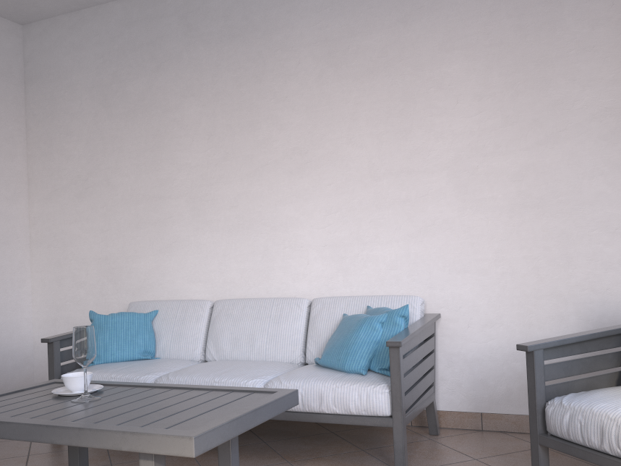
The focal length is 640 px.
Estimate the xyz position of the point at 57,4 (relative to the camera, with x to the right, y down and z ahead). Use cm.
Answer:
(-182, -164, 465)

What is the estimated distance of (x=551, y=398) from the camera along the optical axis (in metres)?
2.59

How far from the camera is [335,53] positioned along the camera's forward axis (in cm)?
392

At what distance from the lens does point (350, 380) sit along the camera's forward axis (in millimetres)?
3017

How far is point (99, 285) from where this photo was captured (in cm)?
463

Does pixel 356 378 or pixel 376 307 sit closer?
pixel 356 378

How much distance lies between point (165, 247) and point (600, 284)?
272 centimetres

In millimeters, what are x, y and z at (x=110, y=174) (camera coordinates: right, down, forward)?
(-1430, -422, 4605)

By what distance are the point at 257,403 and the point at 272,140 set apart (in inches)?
86.0

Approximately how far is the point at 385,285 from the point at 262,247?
0.85 m

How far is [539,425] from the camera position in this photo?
2.53m

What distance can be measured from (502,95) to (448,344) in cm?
140

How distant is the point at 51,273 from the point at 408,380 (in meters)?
3.05

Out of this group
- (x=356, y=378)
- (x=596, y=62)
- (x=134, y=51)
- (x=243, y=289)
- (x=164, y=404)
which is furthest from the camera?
(x=134, y=51)

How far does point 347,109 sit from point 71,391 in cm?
223

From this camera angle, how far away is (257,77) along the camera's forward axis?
414cm

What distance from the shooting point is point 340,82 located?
3903mm

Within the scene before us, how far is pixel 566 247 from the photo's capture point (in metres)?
3.36

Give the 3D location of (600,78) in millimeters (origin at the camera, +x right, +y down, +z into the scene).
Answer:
(1489, -792, 3317)

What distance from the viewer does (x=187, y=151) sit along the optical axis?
4341mm

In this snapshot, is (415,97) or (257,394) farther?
(415,97)

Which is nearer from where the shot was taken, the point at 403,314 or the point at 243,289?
the point at 403,314

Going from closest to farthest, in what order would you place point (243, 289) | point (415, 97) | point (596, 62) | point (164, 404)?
point (164, 404) < point (596, 62) < point (415, 97) < point (243, 289)
